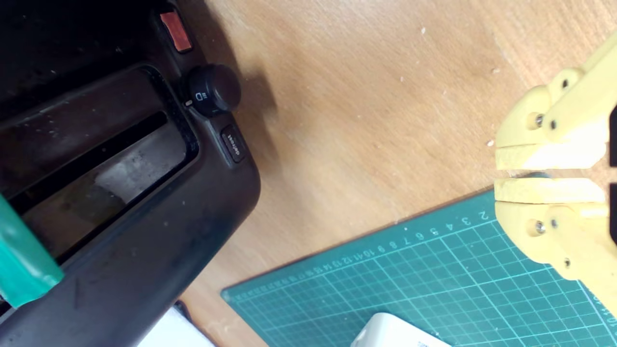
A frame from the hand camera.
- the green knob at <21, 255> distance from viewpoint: 14.9 cm
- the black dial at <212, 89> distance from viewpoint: 26.6 cm
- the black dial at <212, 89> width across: 3.9 cm
